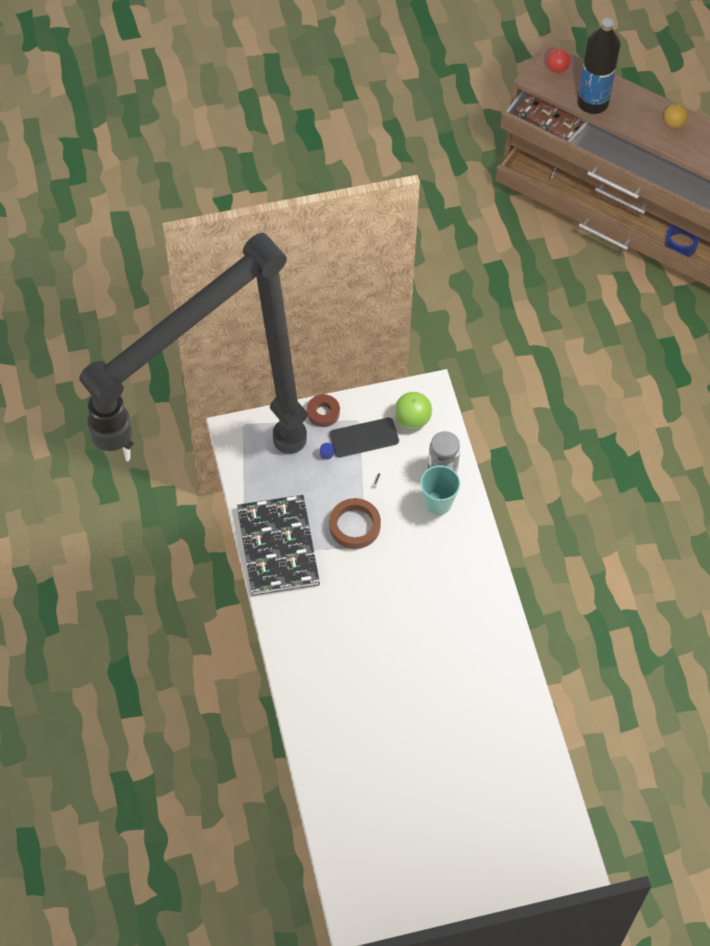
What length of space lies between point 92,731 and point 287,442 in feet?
3.661

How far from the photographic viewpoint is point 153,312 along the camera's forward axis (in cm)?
521.9

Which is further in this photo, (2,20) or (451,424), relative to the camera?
(2,20)

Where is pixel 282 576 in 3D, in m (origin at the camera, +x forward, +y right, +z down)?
(3.779, -0.149, 0.213)

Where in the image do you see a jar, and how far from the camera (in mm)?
(444, 451), 3817 mm

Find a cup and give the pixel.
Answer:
(439, 489)

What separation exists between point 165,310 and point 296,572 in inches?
64.45

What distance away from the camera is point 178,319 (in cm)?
329.4

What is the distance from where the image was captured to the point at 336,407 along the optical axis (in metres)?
3.973

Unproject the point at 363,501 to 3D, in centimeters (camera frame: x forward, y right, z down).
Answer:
(385.7, 1.8, 5.9)

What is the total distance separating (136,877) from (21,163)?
220.9 centimetres

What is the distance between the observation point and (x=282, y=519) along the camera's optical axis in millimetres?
3844

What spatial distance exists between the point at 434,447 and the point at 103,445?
2.460ft

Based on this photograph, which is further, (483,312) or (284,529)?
(483,312)

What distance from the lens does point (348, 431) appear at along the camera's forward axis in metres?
3.957

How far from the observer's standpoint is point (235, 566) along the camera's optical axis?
15.852ft

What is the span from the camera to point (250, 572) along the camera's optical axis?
3.784 metres

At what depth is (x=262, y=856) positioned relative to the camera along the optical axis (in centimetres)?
445.3

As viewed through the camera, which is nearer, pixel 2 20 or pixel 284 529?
pixel 284 529
